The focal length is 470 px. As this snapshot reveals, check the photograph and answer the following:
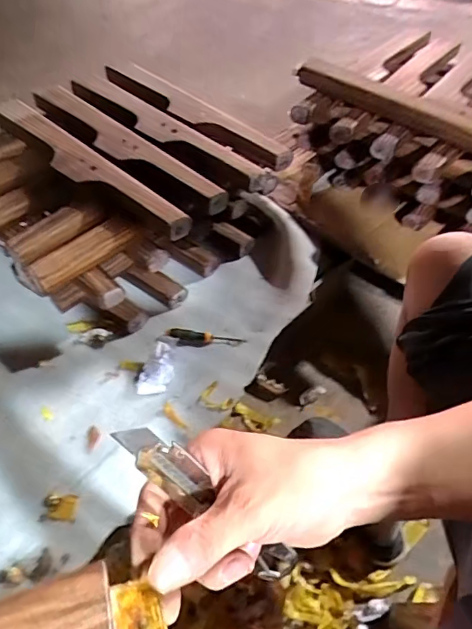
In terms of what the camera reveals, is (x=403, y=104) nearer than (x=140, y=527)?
No

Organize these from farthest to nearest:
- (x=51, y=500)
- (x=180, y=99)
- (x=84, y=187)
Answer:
1. (x=180, y=99)
2. (x=84, y=187)
3. (x=51, y=500)

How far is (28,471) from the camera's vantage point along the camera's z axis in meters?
0.659

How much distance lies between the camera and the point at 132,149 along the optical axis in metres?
0.888

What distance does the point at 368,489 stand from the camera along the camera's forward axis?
273 mm

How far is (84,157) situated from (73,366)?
384mm

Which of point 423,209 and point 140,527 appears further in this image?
point 423,209

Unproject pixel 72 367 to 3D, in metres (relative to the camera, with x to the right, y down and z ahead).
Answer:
(-0.276, 0.090, 0.796)

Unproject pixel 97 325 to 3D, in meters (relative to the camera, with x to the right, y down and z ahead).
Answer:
(-0.247, 0.019, 0.838)

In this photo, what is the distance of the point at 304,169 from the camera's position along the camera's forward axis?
1.179 m

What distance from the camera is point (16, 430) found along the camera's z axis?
703 mm

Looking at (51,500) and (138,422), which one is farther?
(138,422)

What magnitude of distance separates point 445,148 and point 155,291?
609 mm

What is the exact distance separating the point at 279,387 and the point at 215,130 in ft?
1.757

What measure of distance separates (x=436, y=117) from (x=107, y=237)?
65.7cm

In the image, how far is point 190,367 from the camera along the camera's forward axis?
771mm

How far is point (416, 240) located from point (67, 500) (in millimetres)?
871

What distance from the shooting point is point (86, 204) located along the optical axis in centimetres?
86.8

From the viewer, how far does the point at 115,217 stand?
85.6 cm

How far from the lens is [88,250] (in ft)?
2.496

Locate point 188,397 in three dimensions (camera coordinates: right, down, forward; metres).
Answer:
(-0.076, 0.132, 0.749)

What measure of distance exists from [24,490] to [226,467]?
497 mm

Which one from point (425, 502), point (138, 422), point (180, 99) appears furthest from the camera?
point (180, 99)
